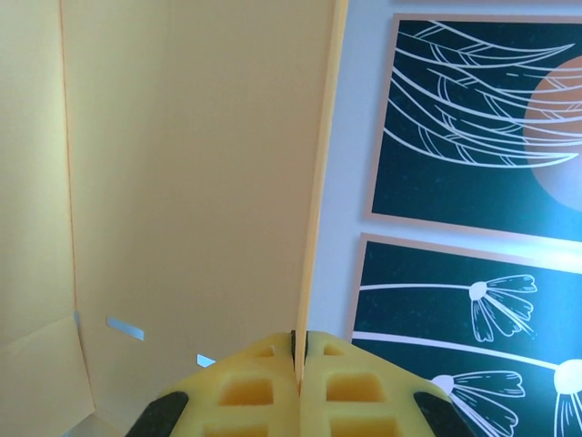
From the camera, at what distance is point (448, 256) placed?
0.522 meters

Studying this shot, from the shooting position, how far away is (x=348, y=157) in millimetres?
560

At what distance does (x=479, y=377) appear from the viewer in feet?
1.653

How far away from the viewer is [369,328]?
1.769ft

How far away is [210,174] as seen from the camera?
0.353 feet

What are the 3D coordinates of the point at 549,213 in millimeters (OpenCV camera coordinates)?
(362, -12, 497)

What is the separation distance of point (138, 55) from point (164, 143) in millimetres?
28

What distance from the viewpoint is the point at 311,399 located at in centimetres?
6.1

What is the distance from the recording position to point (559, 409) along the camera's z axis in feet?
1.578

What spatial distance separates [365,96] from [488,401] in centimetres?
47.9

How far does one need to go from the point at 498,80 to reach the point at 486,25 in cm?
8.6

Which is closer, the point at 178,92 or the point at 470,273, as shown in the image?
the point at 178,92

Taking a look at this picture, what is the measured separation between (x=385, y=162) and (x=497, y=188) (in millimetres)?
164

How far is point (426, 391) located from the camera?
6.2 centimetres

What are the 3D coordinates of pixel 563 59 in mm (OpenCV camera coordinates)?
(387, -231, 505)

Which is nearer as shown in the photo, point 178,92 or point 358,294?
point 178,92

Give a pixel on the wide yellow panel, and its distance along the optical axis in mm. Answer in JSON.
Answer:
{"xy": [182, 182], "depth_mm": 113}

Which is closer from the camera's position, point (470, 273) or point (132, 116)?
point (132, 116)
